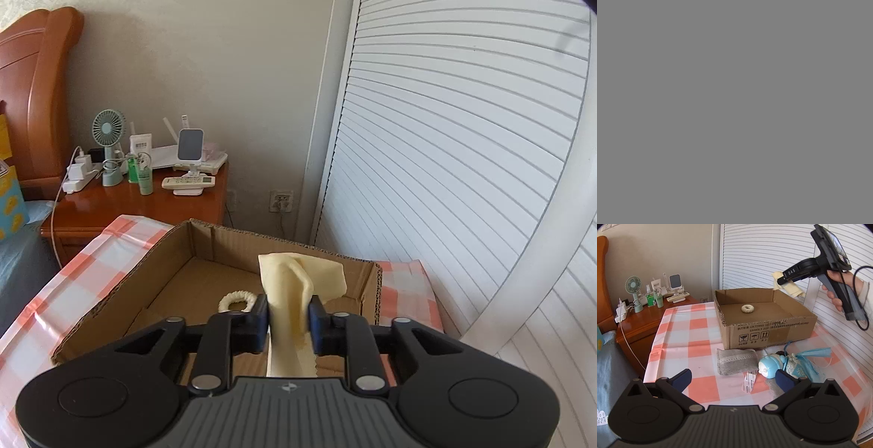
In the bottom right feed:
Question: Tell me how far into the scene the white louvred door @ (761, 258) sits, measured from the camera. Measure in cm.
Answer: 61.2

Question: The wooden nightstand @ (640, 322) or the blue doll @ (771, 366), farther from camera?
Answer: wooden nightstand

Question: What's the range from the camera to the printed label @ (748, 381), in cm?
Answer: 23.5

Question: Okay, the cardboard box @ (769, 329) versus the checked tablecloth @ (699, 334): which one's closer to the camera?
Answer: cardboard box

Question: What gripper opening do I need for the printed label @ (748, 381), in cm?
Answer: 2.1

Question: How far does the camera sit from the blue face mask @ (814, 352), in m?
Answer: 0.228

